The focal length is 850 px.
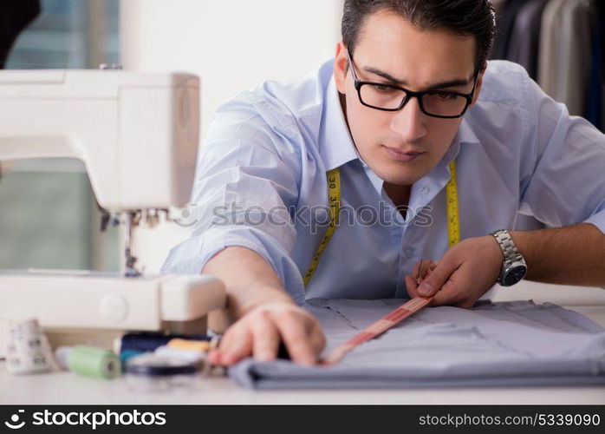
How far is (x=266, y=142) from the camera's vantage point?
5.88ft

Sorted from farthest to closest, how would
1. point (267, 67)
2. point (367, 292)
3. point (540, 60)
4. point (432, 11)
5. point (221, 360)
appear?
point (267, 67) → point (540, 60) → point (367, 292) → point (432, 11) → point (221, 360)

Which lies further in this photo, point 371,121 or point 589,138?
point 589,138

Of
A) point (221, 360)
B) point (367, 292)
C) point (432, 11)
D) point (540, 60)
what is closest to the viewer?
point (221, 360)

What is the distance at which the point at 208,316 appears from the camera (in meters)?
1.33

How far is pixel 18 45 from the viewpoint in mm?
5316

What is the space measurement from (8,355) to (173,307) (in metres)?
0.23

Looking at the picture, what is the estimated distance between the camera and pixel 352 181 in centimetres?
195

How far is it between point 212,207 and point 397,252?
1.91 ft

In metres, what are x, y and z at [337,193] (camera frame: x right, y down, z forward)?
(0.08, -0.05, 1.92)

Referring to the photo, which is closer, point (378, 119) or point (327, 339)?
point (327, 339)

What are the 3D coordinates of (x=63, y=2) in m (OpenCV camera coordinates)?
(-1.49, -1.34, 5.29)

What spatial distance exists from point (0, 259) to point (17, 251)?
131 millimetres

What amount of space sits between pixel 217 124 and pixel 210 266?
534 millimetres

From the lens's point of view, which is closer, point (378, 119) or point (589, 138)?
point (378, 119)

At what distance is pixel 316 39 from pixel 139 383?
3880mm

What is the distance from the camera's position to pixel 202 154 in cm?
174

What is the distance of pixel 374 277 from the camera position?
1988 millimetres

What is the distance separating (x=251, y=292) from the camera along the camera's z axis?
1.27 meters

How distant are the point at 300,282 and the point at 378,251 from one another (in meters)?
0.49

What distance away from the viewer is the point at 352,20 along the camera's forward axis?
6.02ft

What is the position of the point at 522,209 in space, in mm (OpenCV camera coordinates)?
(599, -20, 2309)

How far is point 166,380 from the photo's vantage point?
1037 millimetres
